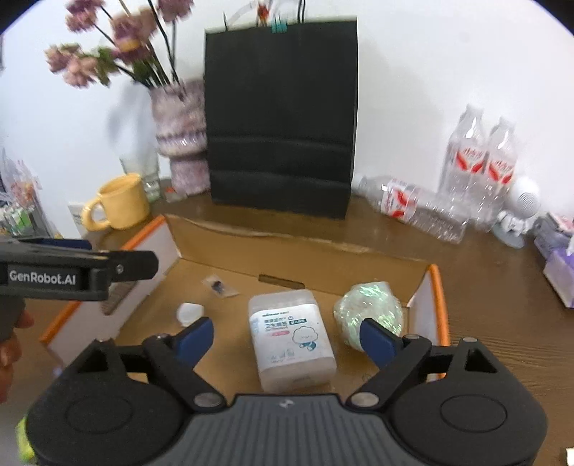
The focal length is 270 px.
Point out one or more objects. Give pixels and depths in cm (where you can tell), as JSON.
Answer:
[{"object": "orange-edged cardboard box", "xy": [436, 287], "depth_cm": 21.5}, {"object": "shiny green ball", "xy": [370, 312]}, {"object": "dark bead", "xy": [218, 285], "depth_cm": 31.2}, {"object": "clear cotton-bud box", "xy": [292, 337]}]

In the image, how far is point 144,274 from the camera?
15.6 cm

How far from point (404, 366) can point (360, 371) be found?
18.0 cm

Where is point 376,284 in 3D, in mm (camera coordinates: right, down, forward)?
(79, 23, 230)

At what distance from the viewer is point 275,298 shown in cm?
24.5

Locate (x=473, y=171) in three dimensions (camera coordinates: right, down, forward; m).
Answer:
(0.323, -0.151, 0.365)

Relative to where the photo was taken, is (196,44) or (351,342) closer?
(351,342)

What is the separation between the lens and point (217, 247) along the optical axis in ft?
1.074

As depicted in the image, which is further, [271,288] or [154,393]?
[271,288]

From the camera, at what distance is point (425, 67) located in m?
0.328

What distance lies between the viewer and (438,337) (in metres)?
0.179

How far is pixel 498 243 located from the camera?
1.277 ft

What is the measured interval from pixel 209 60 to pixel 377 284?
1.384 feet

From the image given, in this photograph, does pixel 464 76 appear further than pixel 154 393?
Yes

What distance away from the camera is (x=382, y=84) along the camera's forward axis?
37.9 cm

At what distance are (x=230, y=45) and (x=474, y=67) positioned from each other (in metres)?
0.419

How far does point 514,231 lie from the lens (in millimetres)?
389

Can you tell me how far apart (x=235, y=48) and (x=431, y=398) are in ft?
1.539
